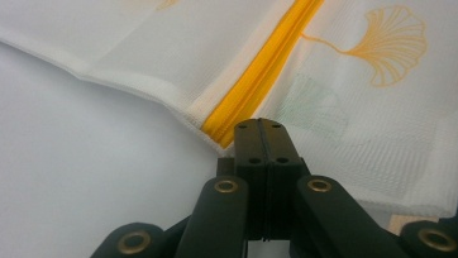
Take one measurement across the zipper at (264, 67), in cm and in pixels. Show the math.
Real size ≈ 1.4 cm
Edge pixels: (253, 59), (277, 77)
Size in pixels = √((277 - 253)² + (77 - 59)²) = 30 px
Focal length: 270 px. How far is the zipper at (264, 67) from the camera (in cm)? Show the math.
Depth = focal length · real size / size in pixels = 270 · 1.4 / 30 = 12.6 cm
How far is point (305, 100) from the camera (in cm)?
11.8
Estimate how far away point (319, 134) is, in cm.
10.9
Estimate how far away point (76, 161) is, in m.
0.114
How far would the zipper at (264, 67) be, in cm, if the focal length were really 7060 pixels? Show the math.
Depth = focal length · real size / size in pixels = 7060 · 1.4 / 30 = 329.5 cm
